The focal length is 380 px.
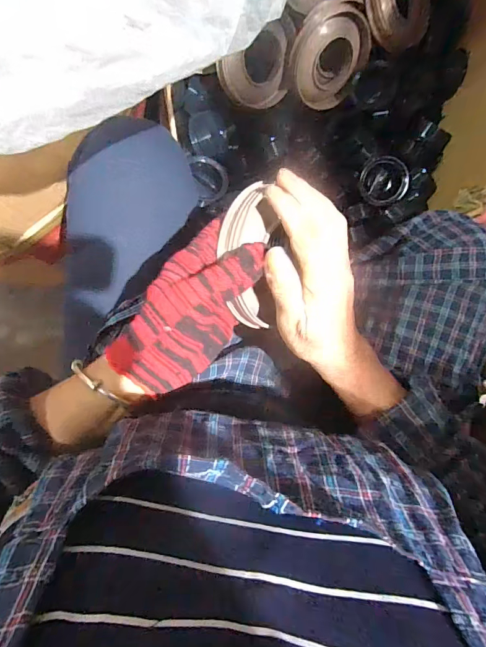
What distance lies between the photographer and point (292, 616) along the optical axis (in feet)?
0.483

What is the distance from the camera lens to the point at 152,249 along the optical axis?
36.0 centimetres

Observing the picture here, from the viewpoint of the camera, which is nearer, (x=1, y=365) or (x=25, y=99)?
(x=25, y=99)

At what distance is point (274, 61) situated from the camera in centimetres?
55.8

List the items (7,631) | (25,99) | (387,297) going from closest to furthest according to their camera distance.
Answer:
1. (7,631)
2. (25,99)
3. (387,297)

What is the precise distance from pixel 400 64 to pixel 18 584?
769mm

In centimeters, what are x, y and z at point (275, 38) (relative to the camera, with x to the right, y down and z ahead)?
(4.4, -40.4, 54.3)

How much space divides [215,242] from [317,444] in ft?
0.545

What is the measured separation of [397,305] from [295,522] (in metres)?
0.306

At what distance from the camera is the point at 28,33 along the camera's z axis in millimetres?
203

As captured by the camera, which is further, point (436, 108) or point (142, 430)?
point (436, 108)

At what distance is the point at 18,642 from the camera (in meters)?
0.129

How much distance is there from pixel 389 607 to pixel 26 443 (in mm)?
231

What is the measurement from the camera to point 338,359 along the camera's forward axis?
1.058ft

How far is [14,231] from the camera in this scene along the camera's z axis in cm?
39.5

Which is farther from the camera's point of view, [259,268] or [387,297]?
[387,297]

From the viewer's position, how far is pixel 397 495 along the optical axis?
21.5 cm

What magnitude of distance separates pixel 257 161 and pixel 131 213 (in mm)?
296

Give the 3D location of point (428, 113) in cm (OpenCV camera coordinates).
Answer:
(28.5, -32.4, 60.2)

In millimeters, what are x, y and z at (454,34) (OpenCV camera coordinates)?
(324, -446, 605)

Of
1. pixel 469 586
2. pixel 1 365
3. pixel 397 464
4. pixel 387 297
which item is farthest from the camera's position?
pixel 1 365

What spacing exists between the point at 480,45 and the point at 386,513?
0.710 metres

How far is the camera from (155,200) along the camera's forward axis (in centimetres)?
35.8
